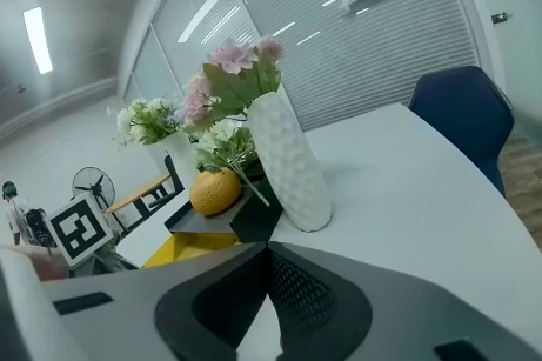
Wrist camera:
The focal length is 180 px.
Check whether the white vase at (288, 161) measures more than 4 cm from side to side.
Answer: yes
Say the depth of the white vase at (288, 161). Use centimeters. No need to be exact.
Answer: Estimated at 22 cm.
